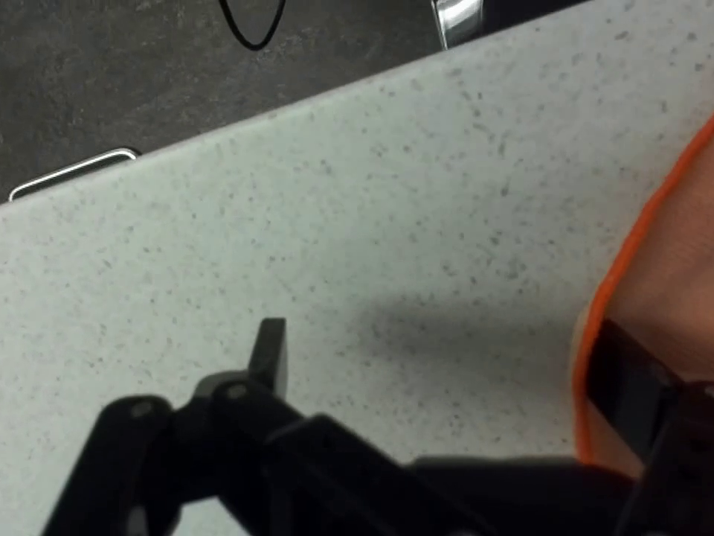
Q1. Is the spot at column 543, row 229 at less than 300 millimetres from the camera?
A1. yes

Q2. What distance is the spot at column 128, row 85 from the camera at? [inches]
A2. about 43.3 inches

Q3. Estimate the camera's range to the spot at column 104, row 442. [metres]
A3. about 0.096 metres

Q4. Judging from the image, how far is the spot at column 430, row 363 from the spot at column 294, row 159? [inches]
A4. about 3.3 inches

